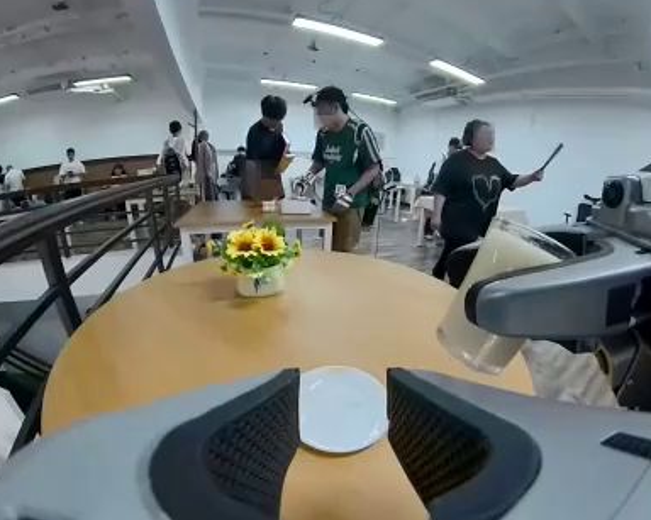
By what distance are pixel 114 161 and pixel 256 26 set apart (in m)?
4.156

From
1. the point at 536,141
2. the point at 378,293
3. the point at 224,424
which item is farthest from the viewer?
the point at 536,141

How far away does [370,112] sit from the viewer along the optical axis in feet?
18.897

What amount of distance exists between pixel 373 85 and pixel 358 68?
31.42 inches

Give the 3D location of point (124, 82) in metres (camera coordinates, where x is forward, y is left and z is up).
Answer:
(3.849, 4.226, 3.594)

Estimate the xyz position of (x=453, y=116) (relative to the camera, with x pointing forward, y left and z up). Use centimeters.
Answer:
(501.5, -296.0, 335.7)

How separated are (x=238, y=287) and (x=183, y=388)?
0.326 m

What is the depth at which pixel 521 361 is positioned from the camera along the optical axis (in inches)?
15.61

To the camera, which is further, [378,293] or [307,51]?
[307,51]

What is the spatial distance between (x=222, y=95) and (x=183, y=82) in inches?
119.91

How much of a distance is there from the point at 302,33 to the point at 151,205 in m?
3.887

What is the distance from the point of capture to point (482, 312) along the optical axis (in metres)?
0.099

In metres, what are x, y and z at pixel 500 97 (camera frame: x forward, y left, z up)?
(3.885, -3.488, 3.250)

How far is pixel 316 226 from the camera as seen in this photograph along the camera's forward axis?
1.638 metres

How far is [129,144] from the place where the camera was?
4.614 meters

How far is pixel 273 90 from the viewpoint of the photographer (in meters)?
5.310

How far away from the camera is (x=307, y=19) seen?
226.9 centimetres

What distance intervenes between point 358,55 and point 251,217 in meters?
4.614

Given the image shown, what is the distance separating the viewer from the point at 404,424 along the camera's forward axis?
0.097 meters

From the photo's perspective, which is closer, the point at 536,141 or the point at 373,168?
the point at 373,168

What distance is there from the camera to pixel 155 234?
1.730m

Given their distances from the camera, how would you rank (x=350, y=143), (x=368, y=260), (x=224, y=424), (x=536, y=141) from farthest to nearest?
(x=536, y=141), (x=350, y=143), (x=368, y=260), (x=224, y=424)

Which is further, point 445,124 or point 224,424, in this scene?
point 445,124
